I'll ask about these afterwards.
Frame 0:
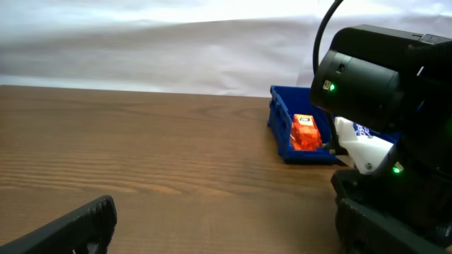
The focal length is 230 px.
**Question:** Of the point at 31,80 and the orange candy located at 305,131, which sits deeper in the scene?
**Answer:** the point at 31,80

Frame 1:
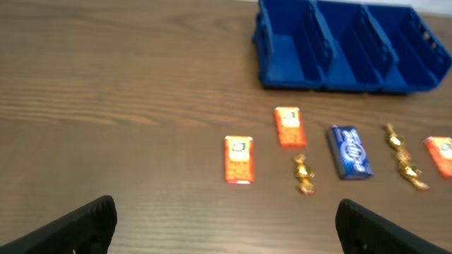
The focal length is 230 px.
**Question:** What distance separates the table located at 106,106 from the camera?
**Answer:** approximately 14.0 inches

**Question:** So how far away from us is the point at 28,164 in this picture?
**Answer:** approximately 11.7 inches

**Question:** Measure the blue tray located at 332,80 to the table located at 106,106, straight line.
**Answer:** approximately 14.4 inches

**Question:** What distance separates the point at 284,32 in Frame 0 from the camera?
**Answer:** approximately 21.7 inches

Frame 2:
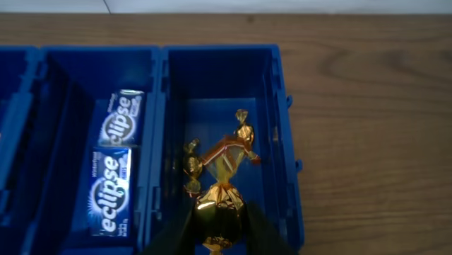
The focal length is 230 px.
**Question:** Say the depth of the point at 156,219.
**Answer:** approximately 5.9 inches

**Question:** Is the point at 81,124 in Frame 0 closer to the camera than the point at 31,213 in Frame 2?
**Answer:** no

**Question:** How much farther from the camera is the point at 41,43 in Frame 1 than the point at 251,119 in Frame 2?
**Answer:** 6.2 inches

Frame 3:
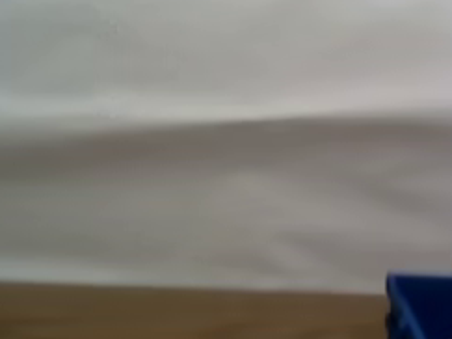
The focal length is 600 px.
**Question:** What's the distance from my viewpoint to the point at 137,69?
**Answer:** approximately 24.6 inches

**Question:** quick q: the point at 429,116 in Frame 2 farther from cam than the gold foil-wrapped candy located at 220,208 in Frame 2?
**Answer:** yes

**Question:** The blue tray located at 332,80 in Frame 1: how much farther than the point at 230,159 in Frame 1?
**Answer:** approximately 2.4 inches

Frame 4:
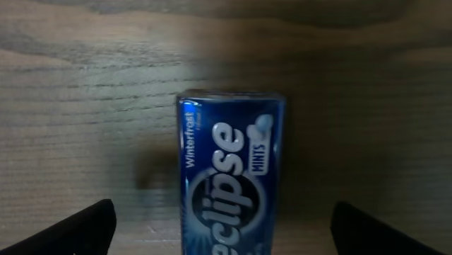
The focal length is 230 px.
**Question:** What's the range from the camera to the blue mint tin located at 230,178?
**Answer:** approximately 3.2 inches

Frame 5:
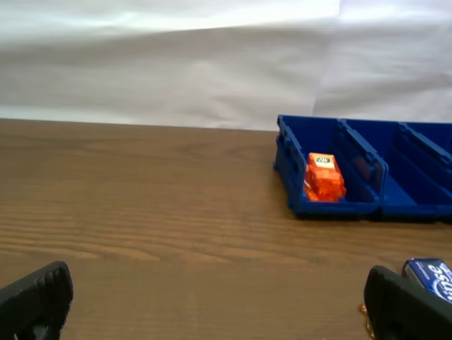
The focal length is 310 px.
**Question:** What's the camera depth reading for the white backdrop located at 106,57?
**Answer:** approximately 22.0 inches

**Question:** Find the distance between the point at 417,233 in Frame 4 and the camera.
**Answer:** approximately 4.6 inches

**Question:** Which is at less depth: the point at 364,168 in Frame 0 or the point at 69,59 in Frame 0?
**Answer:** the point at 364,168 in Frame 0

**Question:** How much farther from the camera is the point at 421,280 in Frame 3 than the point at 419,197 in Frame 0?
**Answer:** 13.1 inches

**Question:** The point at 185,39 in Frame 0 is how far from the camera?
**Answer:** approximately 22.2 inches

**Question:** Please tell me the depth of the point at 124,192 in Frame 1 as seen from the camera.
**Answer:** approximately 11.4 inches

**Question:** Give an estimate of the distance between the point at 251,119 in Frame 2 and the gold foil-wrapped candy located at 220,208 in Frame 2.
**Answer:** approximately 7.0 inches

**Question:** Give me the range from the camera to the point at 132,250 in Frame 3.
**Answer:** approximately 26.2 inches

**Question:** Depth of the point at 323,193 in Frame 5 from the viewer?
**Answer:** approximately 15.9 inches

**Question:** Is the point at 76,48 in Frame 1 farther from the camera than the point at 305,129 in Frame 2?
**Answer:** yes

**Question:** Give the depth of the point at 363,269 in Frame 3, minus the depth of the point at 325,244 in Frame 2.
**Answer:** 17.0 inches

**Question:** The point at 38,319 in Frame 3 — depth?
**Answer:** approximately 23.6 inches

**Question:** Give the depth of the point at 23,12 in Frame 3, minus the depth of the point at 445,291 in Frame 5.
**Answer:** 13.2 inches

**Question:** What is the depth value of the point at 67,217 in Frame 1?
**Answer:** approximately 3.0 inches

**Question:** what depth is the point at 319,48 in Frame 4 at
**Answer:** approximately 3.7 inches

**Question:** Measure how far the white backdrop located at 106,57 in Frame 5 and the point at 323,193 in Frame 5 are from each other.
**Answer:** approximately 17.8 inches

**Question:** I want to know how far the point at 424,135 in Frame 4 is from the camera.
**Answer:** approximately 4.2 inches

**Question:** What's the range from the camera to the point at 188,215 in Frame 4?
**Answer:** approximately 3.4 inches

